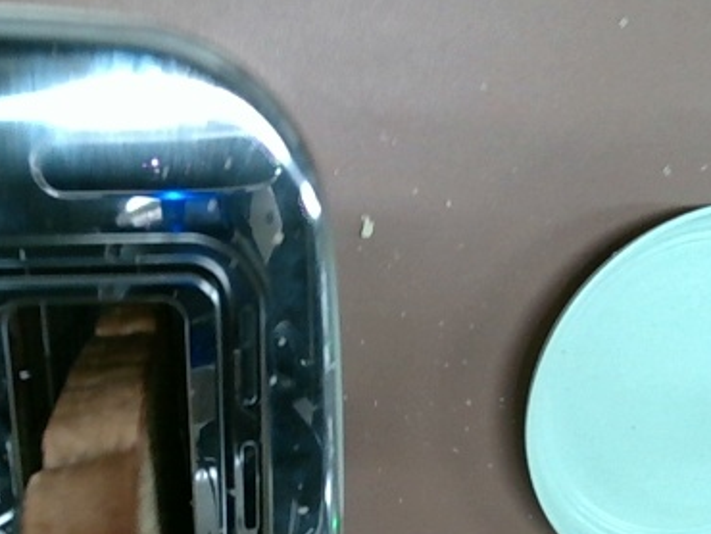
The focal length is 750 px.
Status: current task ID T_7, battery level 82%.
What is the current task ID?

T_7

Range to the point at (239, 129)? I need it in millimetres.

It's roughly 145 mm from the lens.

Let me know the depth of the point at (579, 467). I need it in millimetres.

The point at (579, 467) sits about 376 mm away.

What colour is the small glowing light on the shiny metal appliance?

Blue

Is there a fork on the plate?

No, there is no fork in view on the plate.

What is the distance between the camera and the toaster near (150, 95)? I need it in millimetres.

It's 141 mm away.

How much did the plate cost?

I can't tell the plate's price from a photo.

What's the distance from my viewpoint to the point at (527, 41)? I need it in millimetres.

It's 339 mm away.

